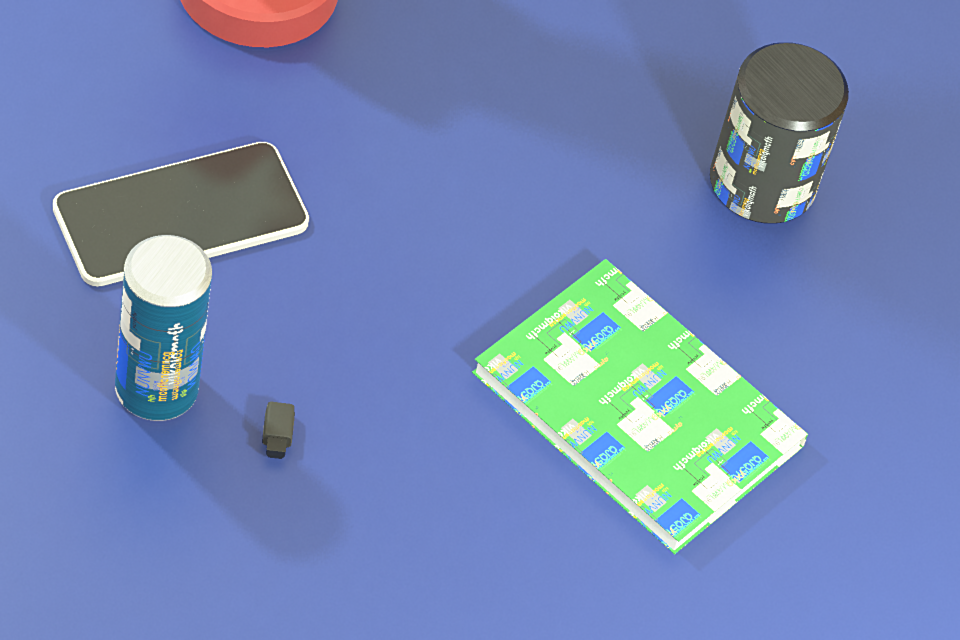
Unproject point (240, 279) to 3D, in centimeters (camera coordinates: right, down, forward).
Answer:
(-15.6, -2.6, 230.7)

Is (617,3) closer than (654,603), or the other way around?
(654,603)

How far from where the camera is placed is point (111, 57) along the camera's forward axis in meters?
2.399

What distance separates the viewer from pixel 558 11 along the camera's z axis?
2.474 meters

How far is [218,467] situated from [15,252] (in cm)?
20.7

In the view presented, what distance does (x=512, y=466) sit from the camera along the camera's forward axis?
225.1cm

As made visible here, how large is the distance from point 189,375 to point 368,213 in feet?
0.690

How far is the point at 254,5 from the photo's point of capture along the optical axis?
2396mm

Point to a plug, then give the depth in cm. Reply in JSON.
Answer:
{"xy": [278, 428], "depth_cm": 222.9}

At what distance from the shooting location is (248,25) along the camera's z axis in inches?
94.38

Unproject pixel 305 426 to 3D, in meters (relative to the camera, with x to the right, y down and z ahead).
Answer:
(-0.111, 0.068, 2.248)

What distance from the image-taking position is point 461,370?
2288 millimetres

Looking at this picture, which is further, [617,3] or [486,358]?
[617,3]

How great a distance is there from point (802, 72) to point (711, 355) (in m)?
0.197

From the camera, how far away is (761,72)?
2321mm

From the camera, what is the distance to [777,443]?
2.268 m

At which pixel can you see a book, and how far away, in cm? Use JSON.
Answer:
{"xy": [639, 405], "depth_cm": 227.1}

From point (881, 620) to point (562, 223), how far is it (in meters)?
0.352
